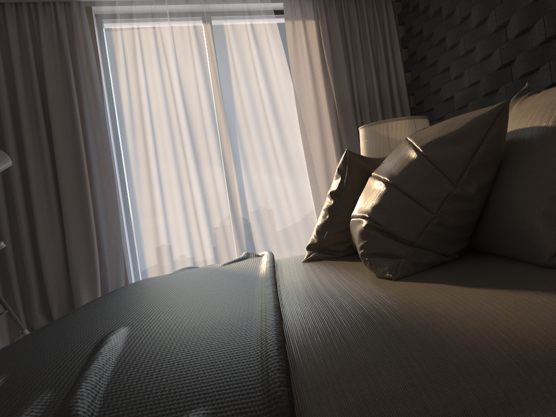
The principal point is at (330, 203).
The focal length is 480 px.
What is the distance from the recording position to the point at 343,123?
13.2ft

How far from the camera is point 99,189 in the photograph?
3424 mm

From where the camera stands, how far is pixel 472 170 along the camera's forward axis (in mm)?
1198

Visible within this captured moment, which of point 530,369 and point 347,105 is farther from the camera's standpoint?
point 347,105

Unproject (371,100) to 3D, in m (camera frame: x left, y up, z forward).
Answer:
(-0.35, 0.89, 4.15)

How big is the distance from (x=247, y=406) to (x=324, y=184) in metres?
3.39

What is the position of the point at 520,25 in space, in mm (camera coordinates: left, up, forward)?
(-903, 848, 2268)

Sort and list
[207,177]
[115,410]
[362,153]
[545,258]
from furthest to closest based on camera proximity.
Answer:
[207,177]
[362,153]
[545,258]
[115,410]

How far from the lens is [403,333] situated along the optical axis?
78 cm

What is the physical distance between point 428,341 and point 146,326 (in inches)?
22.4

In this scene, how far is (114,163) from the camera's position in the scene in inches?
139

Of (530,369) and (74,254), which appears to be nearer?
(530,369)

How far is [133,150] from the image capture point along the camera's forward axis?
3577mm

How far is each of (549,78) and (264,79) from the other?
239cm

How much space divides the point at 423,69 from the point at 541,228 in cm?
291

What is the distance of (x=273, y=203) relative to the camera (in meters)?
3.89

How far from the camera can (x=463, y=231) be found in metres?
1.27

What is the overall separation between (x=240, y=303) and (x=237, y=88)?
3018 millimetres

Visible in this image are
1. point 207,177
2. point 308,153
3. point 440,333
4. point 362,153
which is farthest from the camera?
point 308,153

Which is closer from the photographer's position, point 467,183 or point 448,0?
point 467,183

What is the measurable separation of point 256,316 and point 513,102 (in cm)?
100

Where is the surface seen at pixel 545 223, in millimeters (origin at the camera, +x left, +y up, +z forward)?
(-473, -43, 1049)

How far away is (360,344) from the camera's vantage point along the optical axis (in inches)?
29.9
